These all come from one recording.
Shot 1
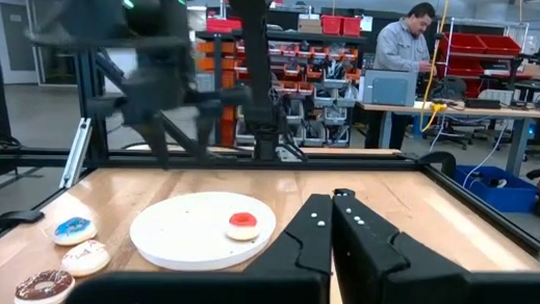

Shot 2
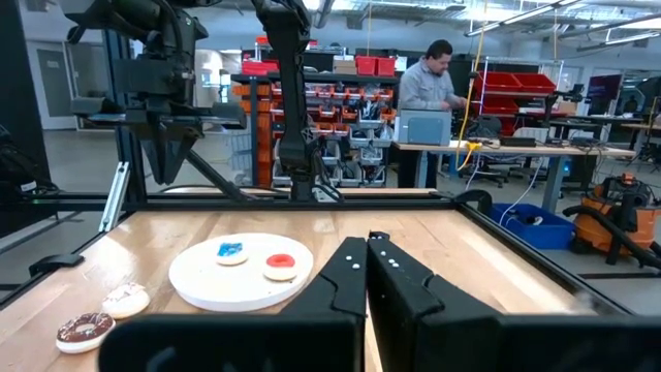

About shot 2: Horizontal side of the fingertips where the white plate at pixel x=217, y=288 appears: left
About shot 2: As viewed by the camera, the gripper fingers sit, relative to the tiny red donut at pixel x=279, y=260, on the right.
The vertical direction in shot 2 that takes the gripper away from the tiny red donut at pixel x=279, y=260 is up.
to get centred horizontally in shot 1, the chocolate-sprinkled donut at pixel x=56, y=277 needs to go right.
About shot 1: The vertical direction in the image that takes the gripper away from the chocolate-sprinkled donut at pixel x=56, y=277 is up.
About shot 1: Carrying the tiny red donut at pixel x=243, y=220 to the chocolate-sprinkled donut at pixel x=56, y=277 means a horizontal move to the left in the frame.
